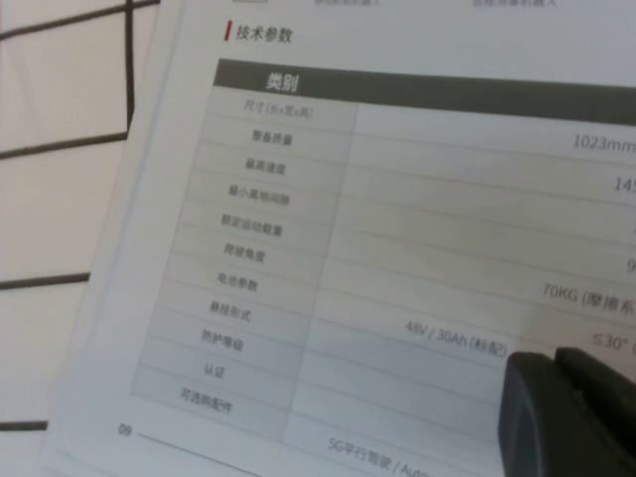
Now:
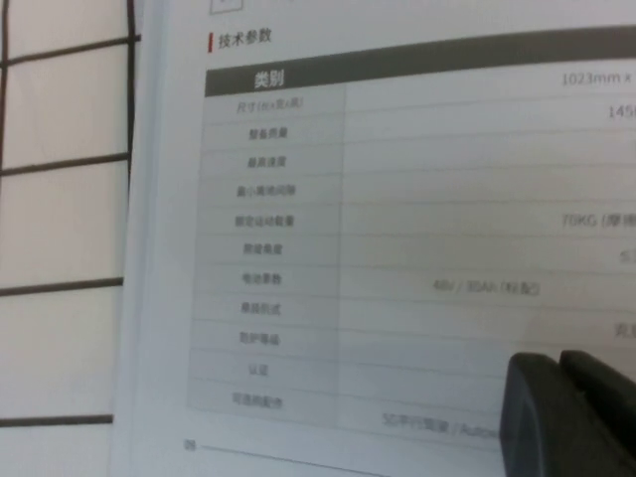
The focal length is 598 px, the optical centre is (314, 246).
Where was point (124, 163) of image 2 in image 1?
[121, 144]
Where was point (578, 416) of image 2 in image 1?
on the gripper
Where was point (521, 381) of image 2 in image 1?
on the gripper
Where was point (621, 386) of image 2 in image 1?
on the gripper
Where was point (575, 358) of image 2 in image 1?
on the gripper
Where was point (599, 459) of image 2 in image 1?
on the gripper
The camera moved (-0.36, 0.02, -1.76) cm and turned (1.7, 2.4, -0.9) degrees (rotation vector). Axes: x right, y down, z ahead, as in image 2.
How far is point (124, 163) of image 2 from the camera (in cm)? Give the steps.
Match in image 1: (121, 144)
Lens distortion: small
Without the rotation = (121, 144) rotated by (-1.7, -2.4, 0.9) degrees = (95, 158)
Shift in x = 95 - 124 = -29 px
Pixels from centre = 95 - 314 = -219 px
Depth = (focal length * move right - pixels from centre * move ahead) / shift = (598 * (-0.36) - (-219) * (-1.76)) / (-29) = (-215.28 - 385.44) / (-29) = -600.72 / (-29) = 20.7 cm
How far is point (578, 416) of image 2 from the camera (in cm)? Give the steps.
Match in image 1: it moves with the camera, so can't triangulate
Depth ~ 8.5 cm
